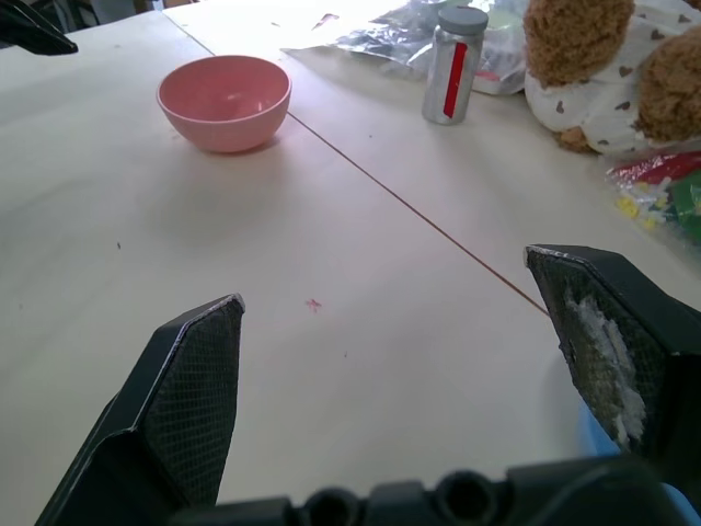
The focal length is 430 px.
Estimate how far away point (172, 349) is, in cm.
7.1
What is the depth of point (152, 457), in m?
0.061
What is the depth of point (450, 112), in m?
0.451
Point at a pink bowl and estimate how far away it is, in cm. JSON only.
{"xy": [227, 103], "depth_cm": 46.6}
